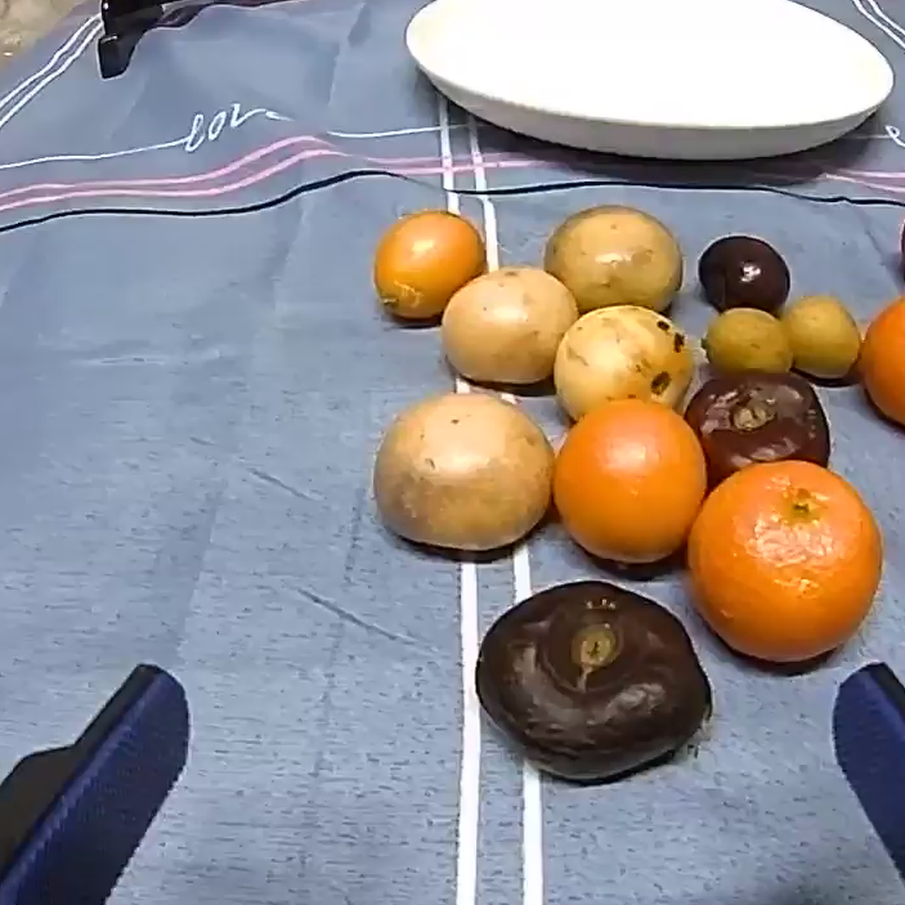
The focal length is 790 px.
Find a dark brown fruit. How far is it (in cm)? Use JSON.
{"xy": [588, 670], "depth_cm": 15.6}
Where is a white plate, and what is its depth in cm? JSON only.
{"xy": [596, 59], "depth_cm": 40.9}
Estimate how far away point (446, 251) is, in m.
0.250
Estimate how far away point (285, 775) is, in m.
0.159
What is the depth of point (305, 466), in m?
0.220
